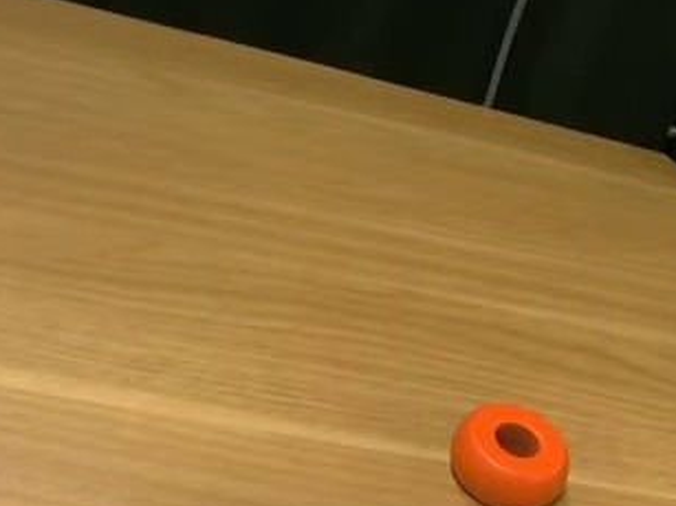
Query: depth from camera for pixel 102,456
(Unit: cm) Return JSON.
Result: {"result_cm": 28.2}
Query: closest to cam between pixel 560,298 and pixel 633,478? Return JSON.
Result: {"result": "pixel 633,478"}
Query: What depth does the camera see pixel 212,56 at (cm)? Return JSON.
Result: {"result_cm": 58.0}
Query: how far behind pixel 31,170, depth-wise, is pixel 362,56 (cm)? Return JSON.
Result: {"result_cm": 26.5}
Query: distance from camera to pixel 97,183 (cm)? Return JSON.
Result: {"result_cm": 42.1}
